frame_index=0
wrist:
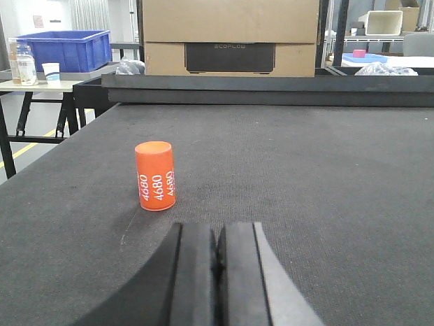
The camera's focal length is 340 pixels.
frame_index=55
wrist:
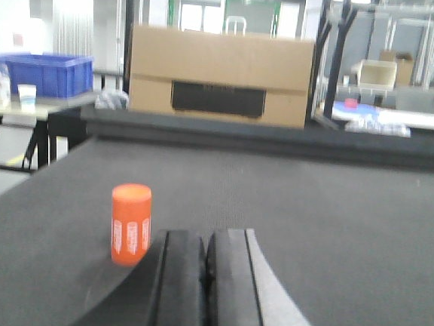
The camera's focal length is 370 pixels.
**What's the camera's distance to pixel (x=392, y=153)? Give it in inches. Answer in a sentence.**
That's 36.6in.

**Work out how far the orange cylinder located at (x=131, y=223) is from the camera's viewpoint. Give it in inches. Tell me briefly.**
Looks like 16.0in.

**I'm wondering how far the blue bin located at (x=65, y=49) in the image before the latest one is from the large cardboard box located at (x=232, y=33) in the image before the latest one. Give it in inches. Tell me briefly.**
35.1in or so.

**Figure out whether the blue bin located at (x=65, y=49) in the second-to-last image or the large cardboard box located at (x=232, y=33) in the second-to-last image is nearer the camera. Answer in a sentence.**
The large cardboard box is the nearer one.

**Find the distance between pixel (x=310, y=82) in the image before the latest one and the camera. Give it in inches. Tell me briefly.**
34.9in.

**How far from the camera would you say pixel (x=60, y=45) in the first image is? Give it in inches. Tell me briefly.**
Approximately 56.3in.

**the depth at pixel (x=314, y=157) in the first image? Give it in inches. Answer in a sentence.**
The depth is 23.6in.

